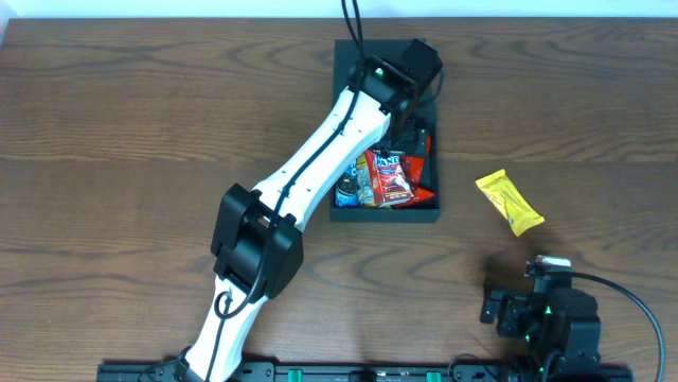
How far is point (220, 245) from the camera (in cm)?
55.3
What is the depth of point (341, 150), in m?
0.534
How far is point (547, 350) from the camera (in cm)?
62.4
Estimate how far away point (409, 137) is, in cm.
74.5
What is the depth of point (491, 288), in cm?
71.8
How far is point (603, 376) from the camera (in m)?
0.588
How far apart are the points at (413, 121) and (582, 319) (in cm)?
35.9
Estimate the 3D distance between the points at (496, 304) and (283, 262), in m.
0.379
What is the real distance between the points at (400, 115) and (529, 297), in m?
0.341
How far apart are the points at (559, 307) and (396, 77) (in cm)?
33.8
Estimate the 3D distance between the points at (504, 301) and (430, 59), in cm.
36.3
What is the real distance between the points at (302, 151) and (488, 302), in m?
0.387
